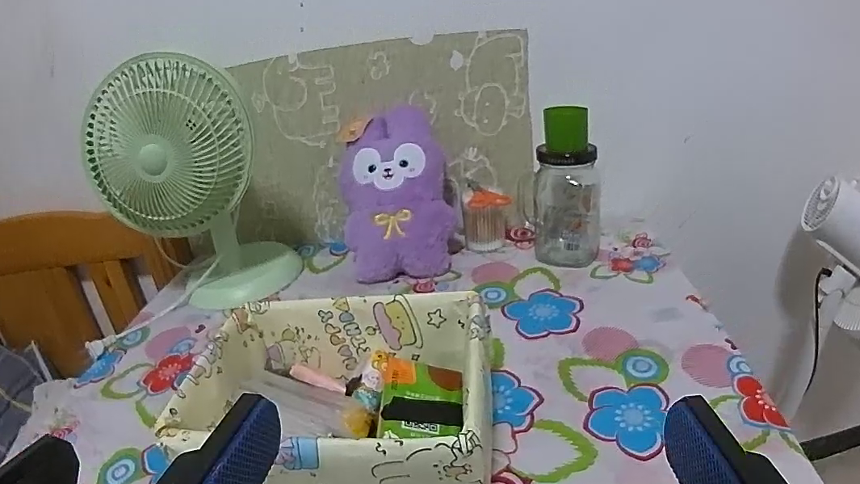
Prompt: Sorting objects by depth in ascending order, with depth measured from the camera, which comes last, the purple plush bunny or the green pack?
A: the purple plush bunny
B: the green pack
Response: A

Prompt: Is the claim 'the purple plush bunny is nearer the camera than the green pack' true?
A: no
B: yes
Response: A

